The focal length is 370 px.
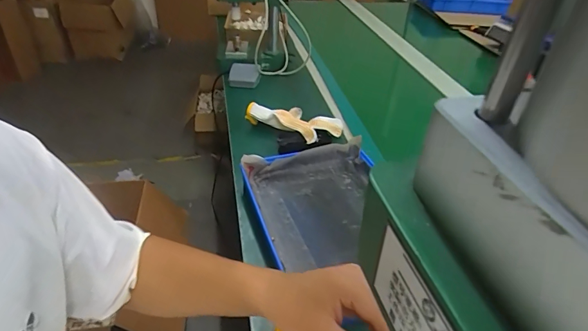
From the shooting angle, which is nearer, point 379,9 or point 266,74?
point 266,74

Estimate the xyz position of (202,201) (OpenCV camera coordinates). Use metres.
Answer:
(-0.411, 0.163, 1.672)

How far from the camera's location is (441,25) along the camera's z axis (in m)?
1.598

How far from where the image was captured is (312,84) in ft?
3.311

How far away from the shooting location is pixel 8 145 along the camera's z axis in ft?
0.875

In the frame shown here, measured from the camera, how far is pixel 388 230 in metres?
0.125

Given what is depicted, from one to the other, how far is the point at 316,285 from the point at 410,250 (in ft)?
0.740

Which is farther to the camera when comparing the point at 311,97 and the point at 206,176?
the point at 206,176

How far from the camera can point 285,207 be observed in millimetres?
615

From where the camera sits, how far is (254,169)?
0.659m

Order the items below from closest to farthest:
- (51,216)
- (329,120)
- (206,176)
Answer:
(51,216) → (329,120) → (206,176)

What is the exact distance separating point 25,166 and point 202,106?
5.808 ft

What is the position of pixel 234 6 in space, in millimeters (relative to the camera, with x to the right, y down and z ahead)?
(-156, -415, 977)

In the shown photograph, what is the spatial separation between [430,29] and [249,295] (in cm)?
159.7

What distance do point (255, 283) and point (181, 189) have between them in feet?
5.459

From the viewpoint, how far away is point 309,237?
1.863 feet

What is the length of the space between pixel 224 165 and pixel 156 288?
46.17 inches

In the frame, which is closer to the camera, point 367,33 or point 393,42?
point 393,42

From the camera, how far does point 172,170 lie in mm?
1981

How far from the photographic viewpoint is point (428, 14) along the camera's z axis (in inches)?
62.45

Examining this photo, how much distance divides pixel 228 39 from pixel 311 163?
1.960 ft

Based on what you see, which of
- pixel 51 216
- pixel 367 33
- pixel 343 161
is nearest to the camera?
pixel 51 216

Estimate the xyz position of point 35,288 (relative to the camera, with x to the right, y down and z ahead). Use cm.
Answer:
(-19.5, 9.3, 28.2)
